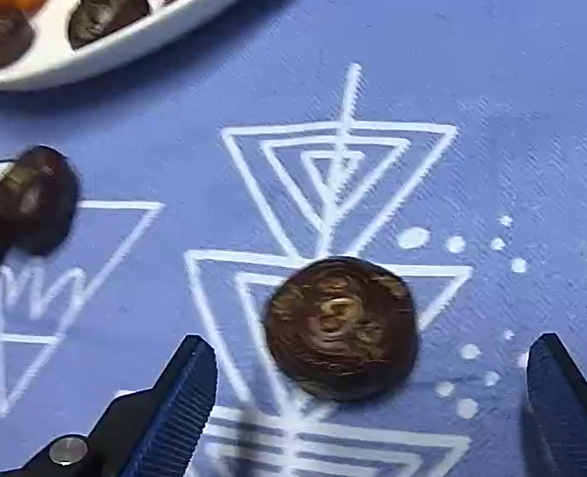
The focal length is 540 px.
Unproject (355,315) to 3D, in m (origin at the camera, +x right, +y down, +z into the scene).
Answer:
(0.016, 0.020, 0.137)

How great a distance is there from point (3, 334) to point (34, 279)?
0.026 m

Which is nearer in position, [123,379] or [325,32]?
[123,379]

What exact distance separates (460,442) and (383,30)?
159mm

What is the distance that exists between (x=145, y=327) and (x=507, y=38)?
17.2cm

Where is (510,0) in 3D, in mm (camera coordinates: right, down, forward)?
(89, -100, 197)

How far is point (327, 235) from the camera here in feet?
0.565

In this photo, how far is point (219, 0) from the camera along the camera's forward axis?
206 millimetres

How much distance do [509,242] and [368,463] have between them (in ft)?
0.254

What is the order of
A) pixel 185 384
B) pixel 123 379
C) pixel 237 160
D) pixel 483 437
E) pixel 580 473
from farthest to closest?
1. pixel 237 160
2. pixel 123 379
3. pixel 483 437
4. pixel 185 384
5. pixel 580 473

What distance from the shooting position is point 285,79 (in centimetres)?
20.8

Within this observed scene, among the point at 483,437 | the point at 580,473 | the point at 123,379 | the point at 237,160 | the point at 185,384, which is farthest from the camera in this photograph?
the point at 237,160

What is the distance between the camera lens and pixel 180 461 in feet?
0.324

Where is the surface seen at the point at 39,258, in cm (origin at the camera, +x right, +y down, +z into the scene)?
(-10.3, 0.9, 20.1)

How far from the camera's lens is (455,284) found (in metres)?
0.154

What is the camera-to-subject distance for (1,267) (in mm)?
205

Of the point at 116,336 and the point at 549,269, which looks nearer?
the point at 549,269

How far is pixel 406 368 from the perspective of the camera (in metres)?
0.138

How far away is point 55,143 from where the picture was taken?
22.9cm

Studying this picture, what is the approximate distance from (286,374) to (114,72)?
17.1cm

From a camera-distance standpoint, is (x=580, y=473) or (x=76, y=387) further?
(x=76, y=387)

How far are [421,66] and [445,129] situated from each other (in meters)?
0.032

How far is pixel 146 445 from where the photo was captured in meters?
0.085
